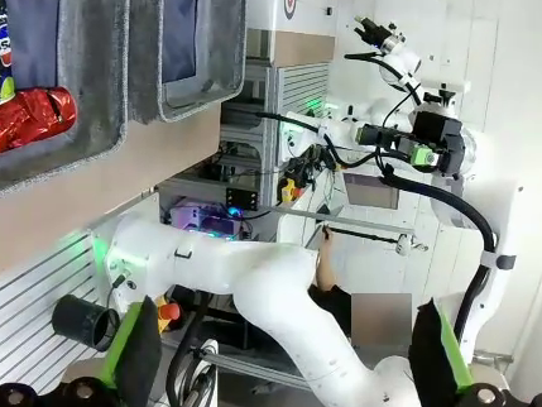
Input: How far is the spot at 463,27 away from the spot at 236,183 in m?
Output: Approximately 2.11 meters
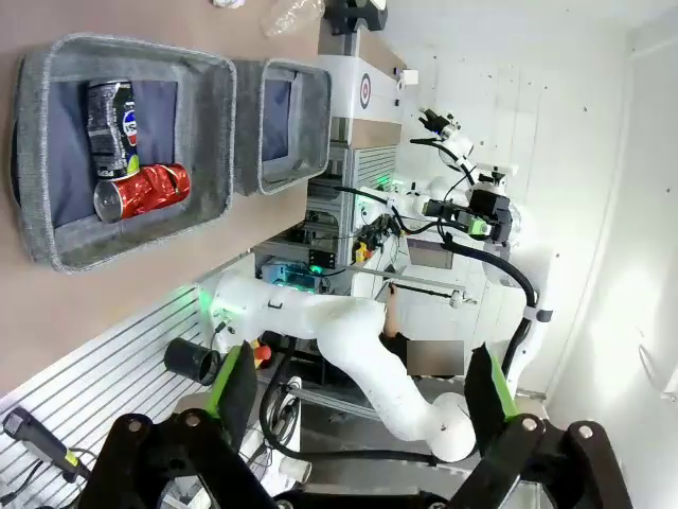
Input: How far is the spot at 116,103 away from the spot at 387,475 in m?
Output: Approximately 3.32 meters
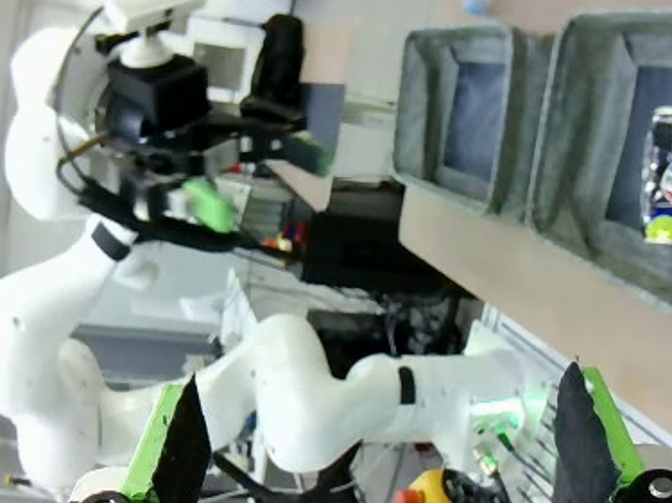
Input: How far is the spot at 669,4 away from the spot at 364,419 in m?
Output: Approximately 0.63 meters
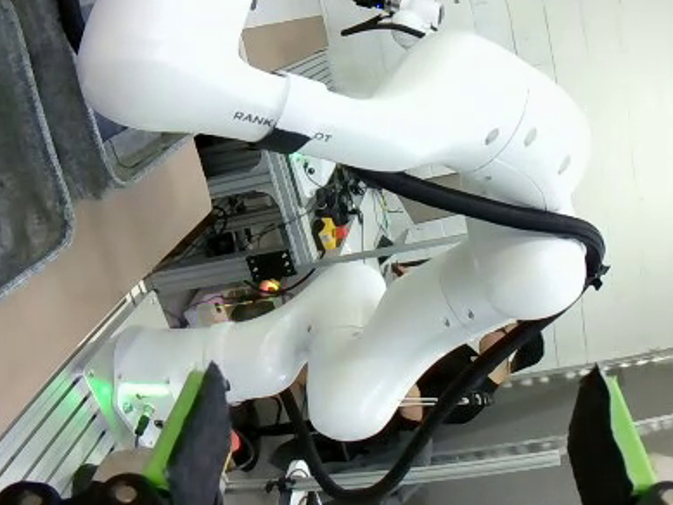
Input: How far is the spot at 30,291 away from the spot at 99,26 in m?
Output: Approximately 0.30 meters
